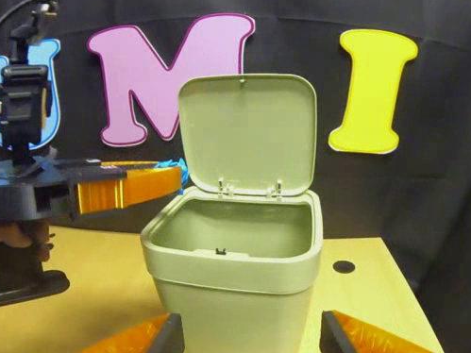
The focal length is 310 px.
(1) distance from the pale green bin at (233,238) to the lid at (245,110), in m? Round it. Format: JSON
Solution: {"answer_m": 0.25}
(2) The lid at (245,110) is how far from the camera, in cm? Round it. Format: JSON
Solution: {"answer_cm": 40}
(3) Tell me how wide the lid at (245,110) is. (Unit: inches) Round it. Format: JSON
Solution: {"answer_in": 7}
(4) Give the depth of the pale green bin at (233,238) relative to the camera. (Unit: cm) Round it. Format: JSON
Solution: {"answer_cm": 52}
